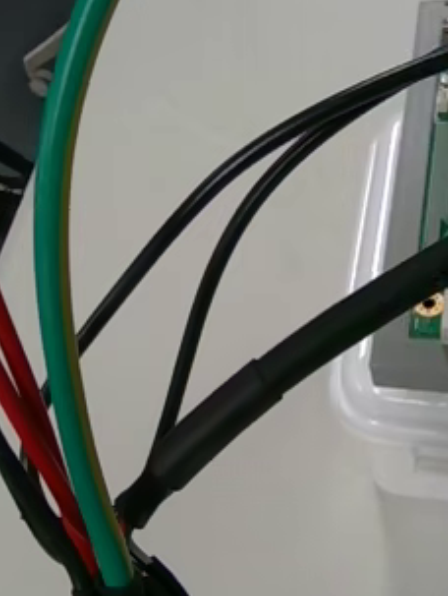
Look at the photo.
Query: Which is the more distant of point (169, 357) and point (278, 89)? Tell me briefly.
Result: Comparing point (278, 89) and point (169, 357), the more distant object is point (278, 89).
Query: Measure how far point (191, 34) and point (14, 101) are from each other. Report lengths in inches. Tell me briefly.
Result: The real-world distance between point (191, 34) and point (14, 101) is approximately 49.4 inches.
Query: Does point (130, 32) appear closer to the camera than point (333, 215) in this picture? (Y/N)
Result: N
